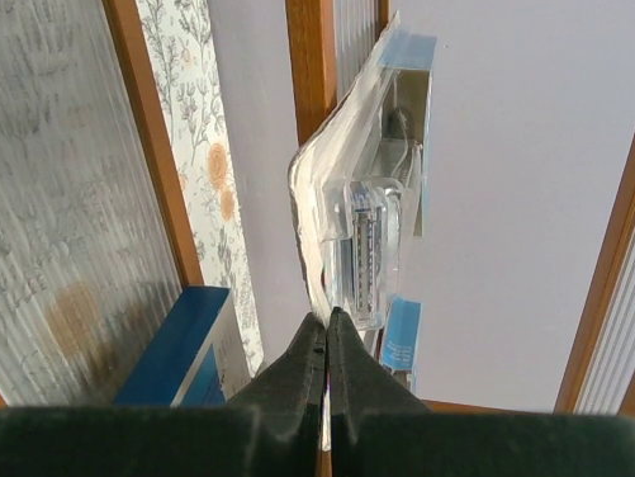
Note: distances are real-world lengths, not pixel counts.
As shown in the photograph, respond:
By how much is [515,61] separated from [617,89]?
0.077 m

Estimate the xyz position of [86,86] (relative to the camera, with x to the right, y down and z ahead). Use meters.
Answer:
(-0.121, -0.079, 0.266)

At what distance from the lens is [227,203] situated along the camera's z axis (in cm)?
46.1

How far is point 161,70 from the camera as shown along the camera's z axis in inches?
13.55

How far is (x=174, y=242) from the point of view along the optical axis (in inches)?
13.53

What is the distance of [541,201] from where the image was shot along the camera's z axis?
1.365 ft

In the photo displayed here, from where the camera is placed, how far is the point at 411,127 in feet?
0.689

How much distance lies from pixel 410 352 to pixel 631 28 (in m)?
0.271

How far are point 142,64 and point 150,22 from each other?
0.058 meters

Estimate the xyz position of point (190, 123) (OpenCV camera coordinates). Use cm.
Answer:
(-9.7, -8.7, 38.7)

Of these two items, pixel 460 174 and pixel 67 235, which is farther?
pixel 460 174

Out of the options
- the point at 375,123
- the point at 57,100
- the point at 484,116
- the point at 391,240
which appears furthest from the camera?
the point at 484,116

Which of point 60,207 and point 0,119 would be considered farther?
point 60,207

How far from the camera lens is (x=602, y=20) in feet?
1.124

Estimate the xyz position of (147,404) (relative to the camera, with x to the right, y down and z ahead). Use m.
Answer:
(-0.089, 0.087, 0.259)

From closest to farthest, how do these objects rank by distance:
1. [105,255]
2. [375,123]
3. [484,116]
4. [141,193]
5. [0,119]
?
[375,123], [0,119], [105,255], [141,193], [484,116]

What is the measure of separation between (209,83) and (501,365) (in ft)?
1.300

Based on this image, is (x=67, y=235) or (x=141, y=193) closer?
(x=67, y=235)

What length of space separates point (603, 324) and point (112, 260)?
28.9 cm

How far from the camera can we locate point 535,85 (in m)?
0.374

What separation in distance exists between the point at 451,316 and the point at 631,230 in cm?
26.7

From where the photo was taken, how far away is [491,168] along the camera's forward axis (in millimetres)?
414

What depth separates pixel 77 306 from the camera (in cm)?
27.1
